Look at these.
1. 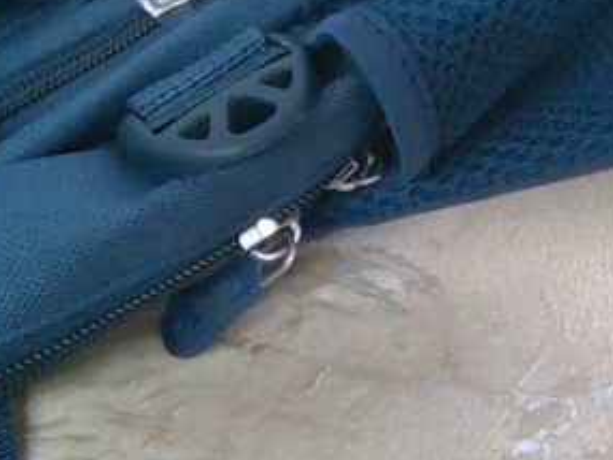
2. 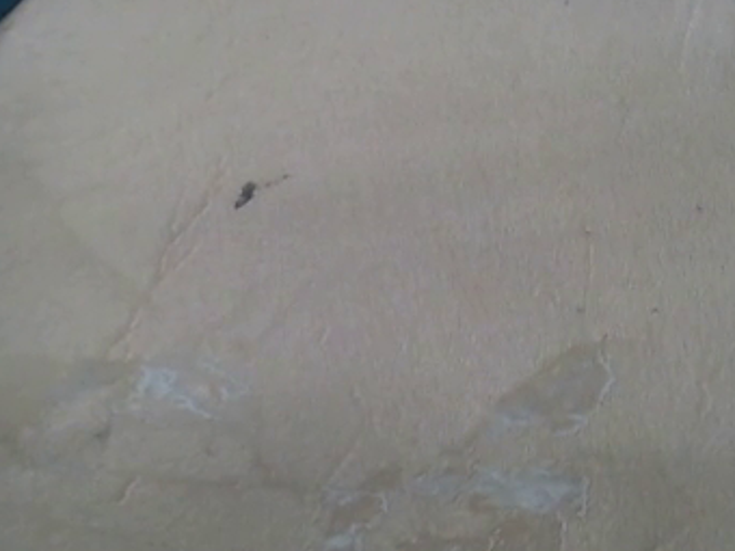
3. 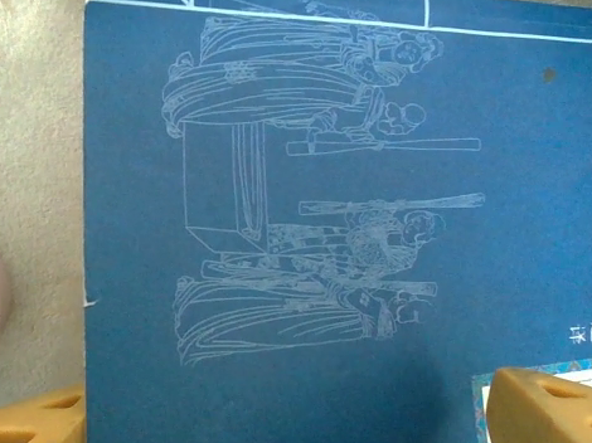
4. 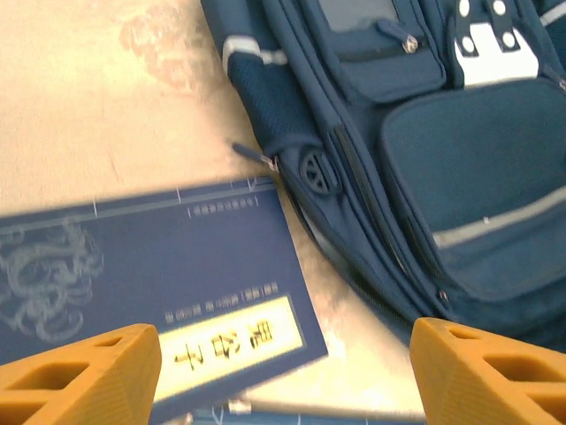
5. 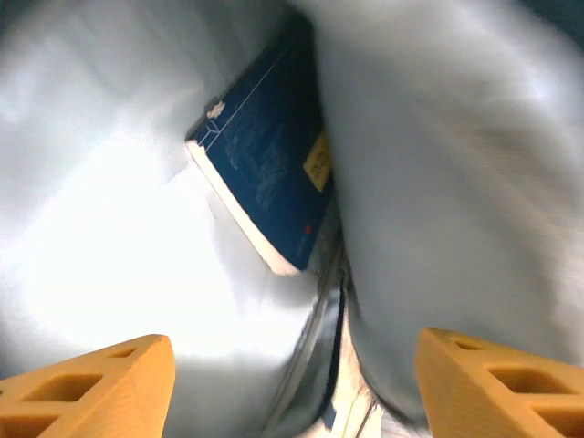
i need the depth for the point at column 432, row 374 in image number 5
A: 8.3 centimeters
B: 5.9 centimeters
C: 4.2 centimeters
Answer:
A
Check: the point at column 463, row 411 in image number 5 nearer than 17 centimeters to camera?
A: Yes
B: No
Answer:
A
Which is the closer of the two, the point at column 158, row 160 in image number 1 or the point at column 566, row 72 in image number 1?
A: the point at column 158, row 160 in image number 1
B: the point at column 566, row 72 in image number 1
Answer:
A
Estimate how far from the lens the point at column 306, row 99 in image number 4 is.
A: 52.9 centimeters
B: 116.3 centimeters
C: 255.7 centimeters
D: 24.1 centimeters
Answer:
D
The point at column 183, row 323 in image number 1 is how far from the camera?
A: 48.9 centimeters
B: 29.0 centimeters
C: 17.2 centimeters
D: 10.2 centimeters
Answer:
C
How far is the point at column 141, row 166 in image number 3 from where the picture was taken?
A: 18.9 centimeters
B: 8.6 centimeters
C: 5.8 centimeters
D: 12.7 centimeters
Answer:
B
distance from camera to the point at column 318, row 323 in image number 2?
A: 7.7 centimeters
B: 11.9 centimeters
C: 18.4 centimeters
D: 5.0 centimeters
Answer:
C
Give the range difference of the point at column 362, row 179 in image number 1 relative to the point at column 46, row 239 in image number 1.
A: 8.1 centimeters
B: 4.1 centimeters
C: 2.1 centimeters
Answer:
C
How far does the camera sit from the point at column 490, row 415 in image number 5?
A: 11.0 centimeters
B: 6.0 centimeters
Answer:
B
